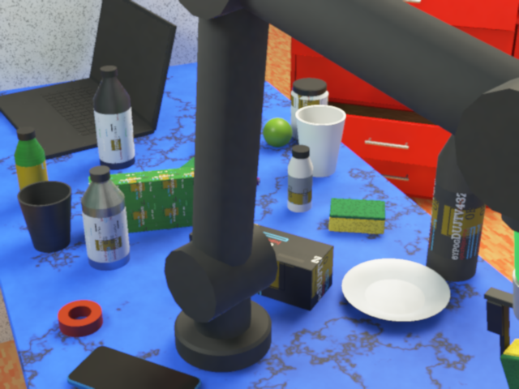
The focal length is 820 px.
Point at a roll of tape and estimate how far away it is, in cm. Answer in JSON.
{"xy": [80, 325], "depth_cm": 111.1}
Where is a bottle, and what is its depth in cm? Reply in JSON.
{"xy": [29, 158], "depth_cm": 137.9}
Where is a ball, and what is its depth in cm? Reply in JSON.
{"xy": [277, 132], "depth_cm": 160.4}
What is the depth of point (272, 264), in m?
1.04
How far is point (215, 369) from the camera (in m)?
1.05
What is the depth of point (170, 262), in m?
1.03
